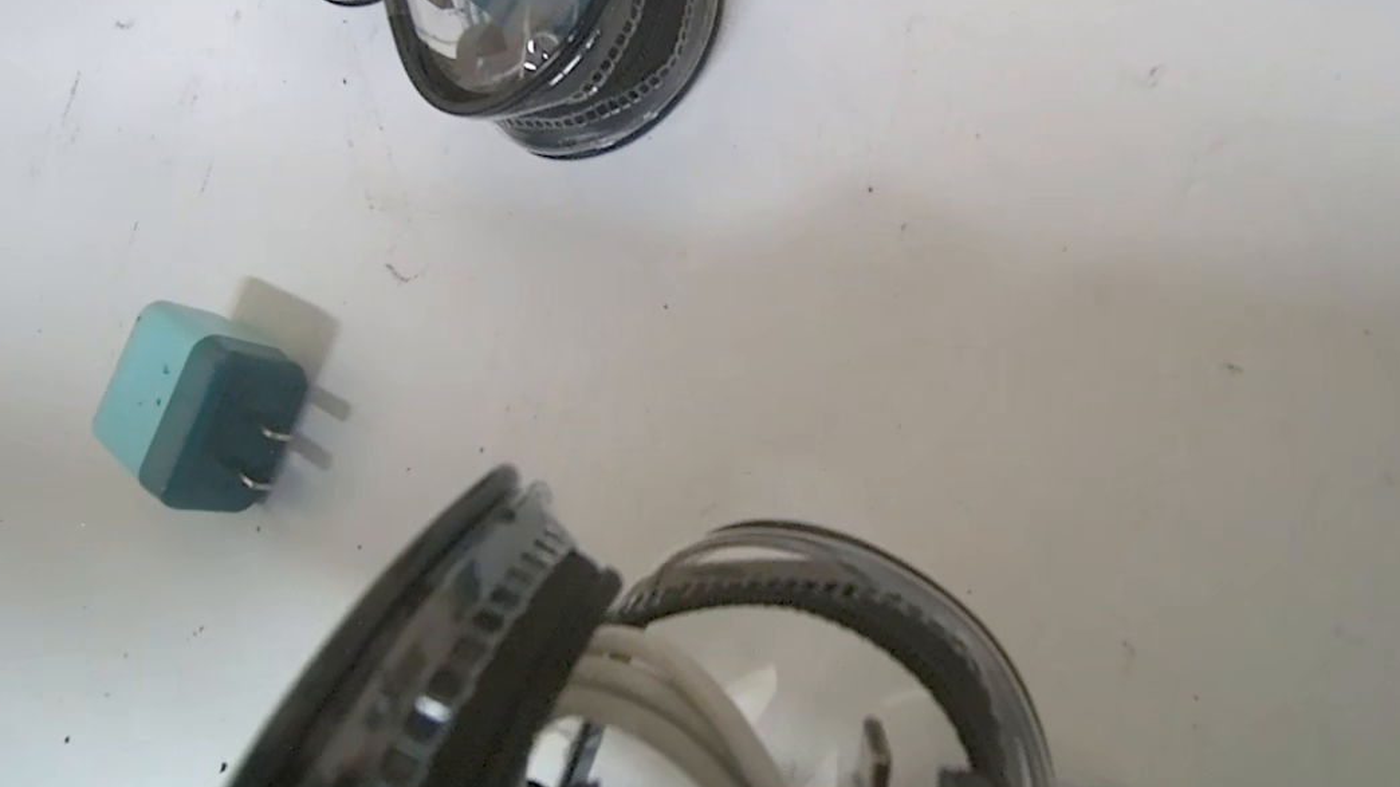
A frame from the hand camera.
Operator: What's the z-distance of the teal plug located at (197, 413) from the camera? (Unit: cm) Answer in a sentence.
Robot: Seen from the camera, the teal plug located at (197, 413) lies at a depth of 22.7 centimeters.
Operator: Hey, how wide's the teal plug located at (197, 413)? (Unit: cm) Answer in a sentence.
Robot: The real width of the teal plug located at (197, 413) is roughly 4.7 centimeters.
